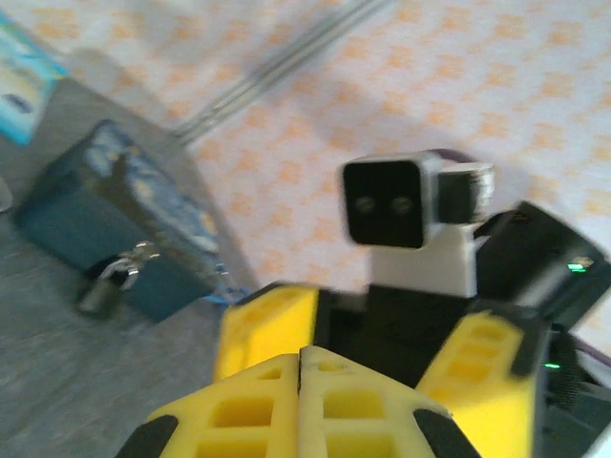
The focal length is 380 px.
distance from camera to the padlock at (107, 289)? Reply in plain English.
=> 31.6 centimeters or so.
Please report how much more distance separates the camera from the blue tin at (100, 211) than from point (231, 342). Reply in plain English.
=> by 16.7 centimeters
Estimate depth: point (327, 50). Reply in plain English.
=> Looks like 77.3 centimeters.
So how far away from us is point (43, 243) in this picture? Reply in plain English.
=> About 30.7 centimeters from the camera.
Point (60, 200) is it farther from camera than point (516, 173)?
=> nope
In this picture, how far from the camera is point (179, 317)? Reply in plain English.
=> Its depth is about 42.9 centimeters.
